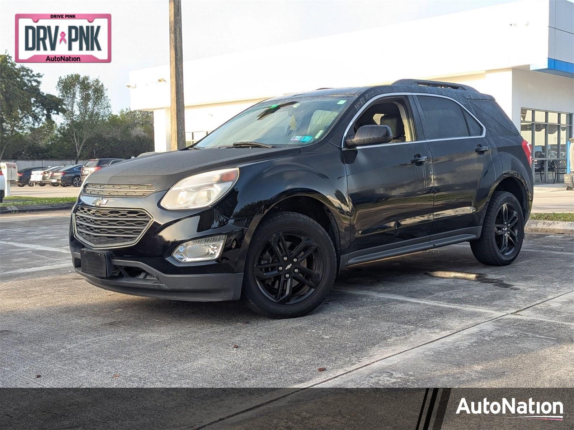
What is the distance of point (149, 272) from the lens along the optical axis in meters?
4.88

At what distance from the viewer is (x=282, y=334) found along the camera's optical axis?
4.74m

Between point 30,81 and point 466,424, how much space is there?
63497mm

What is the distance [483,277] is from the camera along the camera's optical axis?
6734mm

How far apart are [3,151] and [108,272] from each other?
206 feet

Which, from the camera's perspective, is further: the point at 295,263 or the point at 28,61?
the point at 28,61

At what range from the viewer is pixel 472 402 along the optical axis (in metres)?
3.41

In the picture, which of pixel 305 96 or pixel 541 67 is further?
pixel 541 67

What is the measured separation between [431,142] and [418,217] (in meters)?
0.77

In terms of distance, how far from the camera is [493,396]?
11.4 ft

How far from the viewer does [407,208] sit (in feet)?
19.8

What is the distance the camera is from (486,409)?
131 inches

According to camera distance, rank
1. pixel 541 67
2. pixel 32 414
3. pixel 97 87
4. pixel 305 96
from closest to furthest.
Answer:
pixel 32 414 < pixel 305 96 < pixel 541 67 < pixel 97 87

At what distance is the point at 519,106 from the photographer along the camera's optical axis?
24281mm

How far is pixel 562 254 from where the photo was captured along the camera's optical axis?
8219 mm

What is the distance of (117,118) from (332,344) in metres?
78.5

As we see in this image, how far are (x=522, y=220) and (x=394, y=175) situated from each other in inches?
89.5

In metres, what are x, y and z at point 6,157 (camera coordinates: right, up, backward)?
(-26.62, 5.44, -64.50)

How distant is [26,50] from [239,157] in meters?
21.8

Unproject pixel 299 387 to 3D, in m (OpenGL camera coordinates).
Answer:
(0.07, -0.93, -3.66)

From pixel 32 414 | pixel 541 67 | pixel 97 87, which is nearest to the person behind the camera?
pixel 32 414

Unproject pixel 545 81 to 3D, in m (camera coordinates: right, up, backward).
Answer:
(9.74, 5.04, -25.58)
